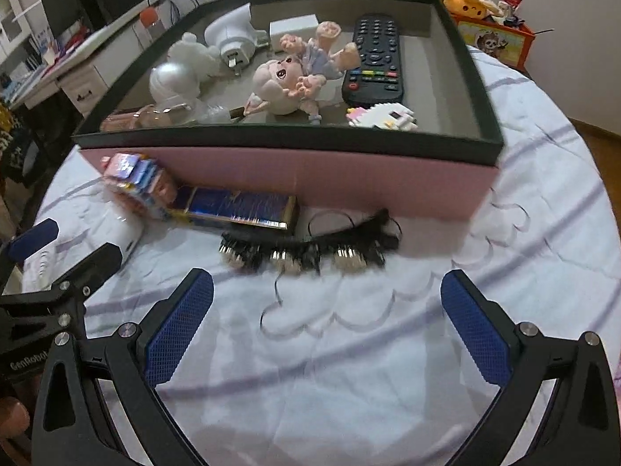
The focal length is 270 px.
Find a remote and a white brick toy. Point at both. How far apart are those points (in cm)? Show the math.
Remote: at (375, 60), depth ≈ 19.7 cm
White brick toy: at (384, 115), depth ≈ 14.4 cm
Gap across the image ≈ 6.4 cm
Depth gap = 19.7 - 14.4 = 5.3 cm
Straight-line distance = sqrt(gap across the image^2 + depth gap^2) = sqrt(6.4^2 + 5.3^2) = 8.3 cm
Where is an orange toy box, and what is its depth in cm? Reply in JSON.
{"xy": [494, 38], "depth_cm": 65.8}
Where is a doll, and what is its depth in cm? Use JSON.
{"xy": [286, 82], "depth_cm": 16.3}
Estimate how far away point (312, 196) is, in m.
0.144
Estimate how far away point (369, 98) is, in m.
0.179
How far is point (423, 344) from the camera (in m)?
0.107
